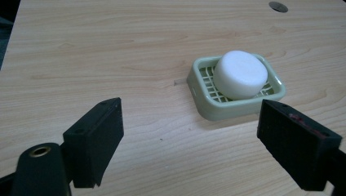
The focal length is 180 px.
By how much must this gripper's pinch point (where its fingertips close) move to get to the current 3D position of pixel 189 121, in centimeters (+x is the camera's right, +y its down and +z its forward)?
(1.2, 2.4, 11.7)

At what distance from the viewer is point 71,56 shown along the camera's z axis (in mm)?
261

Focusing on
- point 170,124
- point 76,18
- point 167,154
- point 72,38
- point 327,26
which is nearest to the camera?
point 167,154

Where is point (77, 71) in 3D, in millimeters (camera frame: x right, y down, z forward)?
(-134, -38, 248)

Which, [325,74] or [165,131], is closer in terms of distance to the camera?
[165,131]

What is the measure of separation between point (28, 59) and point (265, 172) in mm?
345

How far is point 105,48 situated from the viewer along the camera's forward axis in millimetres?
280

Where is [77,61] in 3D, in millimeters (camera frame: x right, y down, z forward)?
(-139, -53, 257)

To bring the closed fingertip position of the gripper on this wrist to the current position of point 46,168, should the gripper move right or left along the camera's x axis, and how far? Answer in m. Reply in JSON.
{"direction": "left", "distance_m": 0.048}

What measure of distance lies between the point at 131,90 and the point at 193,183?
140 mm

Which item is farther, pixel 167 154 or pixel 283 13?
pixel 283 13

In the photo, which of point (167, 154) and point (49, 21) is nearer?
point (167, 154)

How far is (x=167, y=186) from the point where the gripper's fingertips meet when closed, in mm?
113

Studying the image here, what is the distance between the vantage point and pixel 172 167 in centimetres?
19.7

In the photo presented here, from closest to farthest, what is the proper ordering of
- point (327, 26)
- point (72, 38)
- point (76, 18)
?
point (72, 38) → point (76, 18) → point (327, 26)

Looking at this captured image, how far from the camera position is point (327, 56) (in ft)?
1.161

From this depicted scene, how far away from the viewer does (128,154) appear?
19.8 cm

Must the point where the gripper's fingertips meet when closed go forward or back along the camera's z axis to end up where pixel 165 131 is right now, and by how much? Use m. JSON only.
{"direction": "forward", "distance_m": 0.105}

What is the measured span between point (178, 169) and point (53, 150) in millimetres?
157

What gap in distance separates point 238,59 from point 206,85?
54mm

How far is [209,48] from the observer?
12.47 inches

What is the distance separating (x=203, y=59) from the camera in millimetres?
251

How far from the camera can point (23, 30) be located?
27.5 cm

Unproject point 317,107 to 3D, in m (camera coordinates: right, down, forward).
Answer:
(0.228, 0.014, 0.276)

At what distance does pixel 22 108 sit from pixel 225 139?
248 millimetres

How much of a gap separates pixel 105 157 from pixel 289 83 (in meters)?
0.318

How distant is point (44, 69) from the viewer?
24.1 cm
